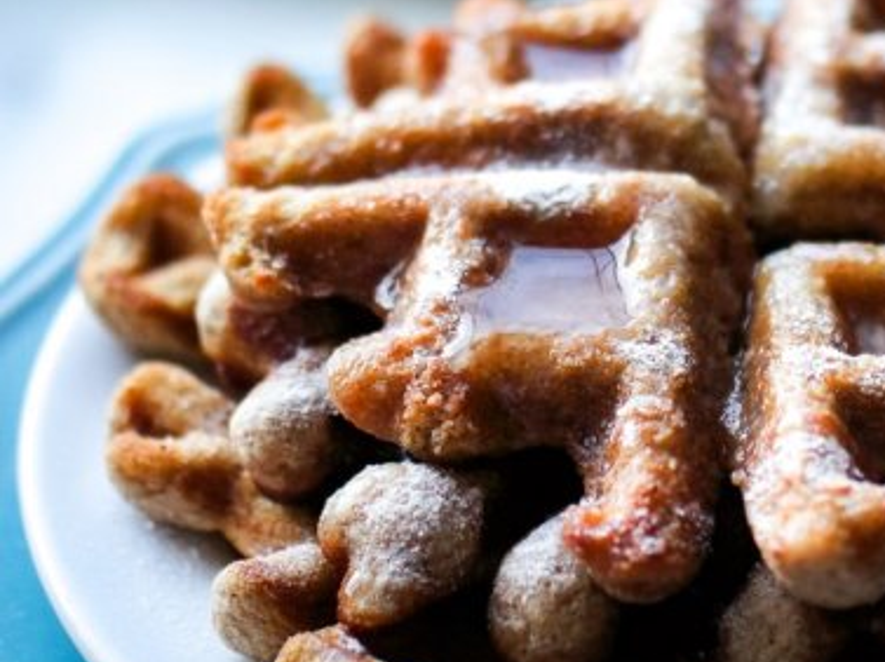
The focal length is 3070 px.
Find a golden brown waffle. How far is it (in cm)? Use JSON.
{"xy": [527, 332], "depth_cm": 43.6}
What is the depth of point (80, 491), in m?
0.470
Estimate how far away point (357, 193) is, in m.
0.458
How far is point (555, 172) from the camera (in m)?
0.461
